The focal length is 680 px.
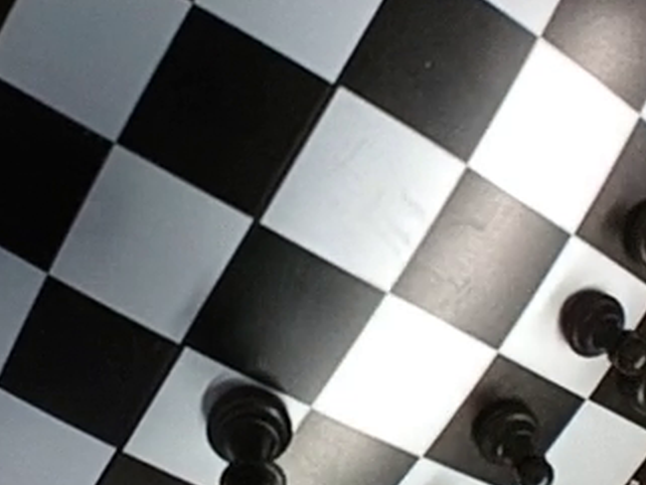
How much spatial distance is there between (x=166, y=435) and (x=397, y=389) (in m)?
0.05

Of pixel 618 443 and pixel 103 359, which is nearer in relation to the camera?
pixel 103 359

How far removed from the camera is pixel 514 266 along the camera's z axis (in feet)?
0.48

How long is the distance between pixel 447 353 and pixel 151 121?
0.08 metres

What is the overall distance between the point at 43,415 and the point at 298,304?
0.06 metres

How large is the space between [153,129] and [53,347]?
0.173ft

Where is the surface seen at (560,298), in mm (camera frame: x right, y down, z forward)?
(55, 14, 152)

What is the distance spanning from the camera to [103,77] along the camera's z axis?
0.12 metres

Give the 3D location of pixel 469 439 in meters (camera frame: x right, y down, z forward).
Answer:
(0.036, 0.048, 0.159)

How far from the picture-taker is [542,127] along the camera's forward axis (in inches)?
5.51

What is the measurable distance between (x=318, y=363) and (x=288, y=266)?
24mm

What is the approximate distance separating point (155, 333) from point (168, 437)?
2.6 centimetres

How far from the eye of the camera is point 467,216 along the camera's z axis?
14.3 cm

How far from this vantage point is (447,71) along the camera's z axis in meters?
0.13

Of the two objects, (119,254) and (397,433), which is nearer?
(119,254)

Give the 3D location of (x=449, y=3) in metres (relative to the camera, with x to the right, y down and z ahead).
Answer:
(0.026, -0.048, 0.130)

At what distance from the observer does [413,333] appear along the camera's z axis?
0.15m

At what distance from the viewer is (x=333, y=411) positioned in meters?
0.15

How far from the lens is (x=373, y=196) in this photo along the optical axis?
138mm

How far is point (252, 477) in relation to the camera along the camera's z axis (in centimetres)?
12.9
